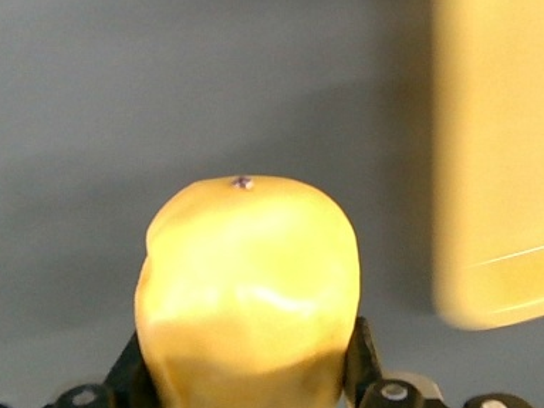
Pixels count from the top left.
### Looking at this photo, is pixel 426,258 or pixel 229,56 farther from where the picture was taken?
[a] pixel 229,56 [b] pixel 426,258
[b]

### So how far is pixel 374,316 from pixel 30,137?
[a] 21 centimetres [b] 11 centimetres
[a]

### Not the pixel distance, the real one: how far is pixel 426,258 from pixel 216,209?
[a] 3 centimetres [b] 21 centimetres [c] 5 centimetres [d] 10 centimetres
[b]

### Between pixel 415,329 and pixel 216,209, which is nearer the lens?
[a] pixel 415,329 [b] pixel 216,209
[b]

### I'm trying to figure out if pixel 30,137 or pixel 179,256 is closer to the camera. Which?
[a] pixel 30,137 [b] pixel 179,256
[b]

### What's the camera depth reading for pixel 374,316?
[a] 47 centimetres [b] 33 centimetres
[b]

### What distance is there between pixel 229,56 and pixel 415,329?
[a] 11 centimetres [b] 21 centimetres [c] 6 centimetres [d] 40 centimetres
[b]

